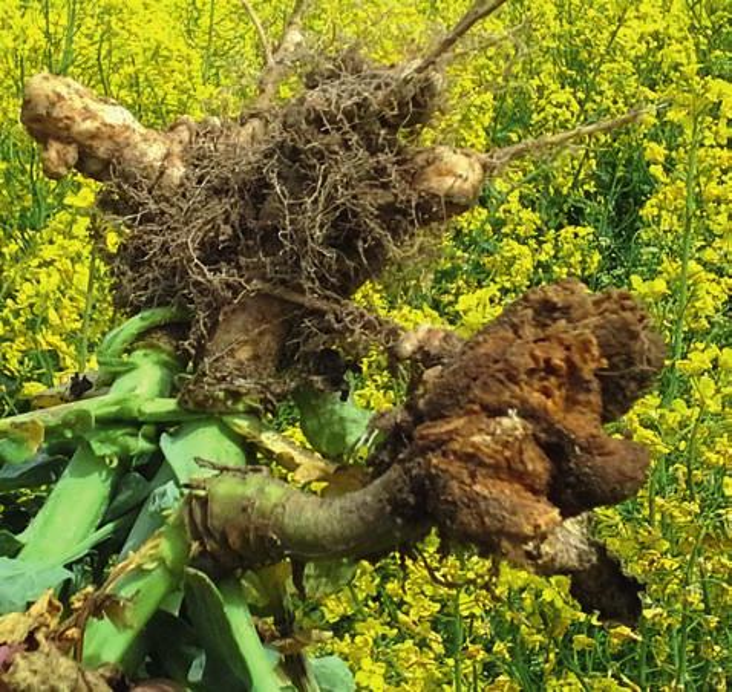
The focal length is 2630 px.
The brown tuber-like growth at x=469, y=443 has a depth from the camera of 0.713 m.
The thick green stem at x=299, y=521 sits 0.764 m from the camera.
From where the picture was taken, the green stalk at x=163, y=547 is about 0.793 m away.
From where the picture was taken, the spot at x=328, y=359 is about 0.866 m away.
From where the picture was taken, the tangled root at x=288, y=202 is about 0.858 m away.
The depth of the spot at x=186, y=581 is 0.788 m.
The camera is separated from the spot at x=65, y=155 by 0.920 m.
